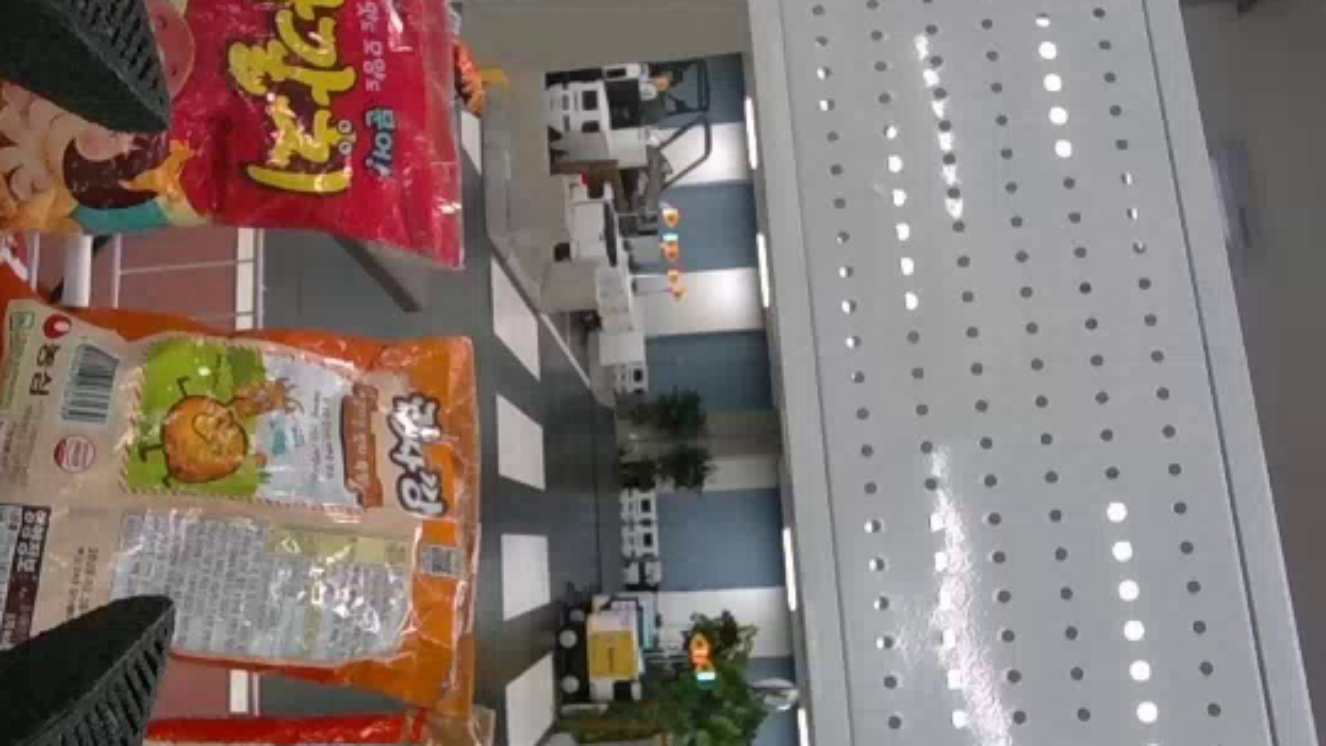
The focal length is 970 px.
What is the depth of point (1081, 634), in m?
0.385
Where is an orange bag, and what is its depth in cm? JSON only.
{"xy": [197, 477], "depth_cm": 38.1}
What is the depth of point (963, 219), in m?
0.424
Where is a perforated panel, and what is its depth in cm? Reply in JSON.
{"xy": [1032, 440], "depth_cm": 40.3}
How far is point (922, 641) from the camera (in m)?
0.394
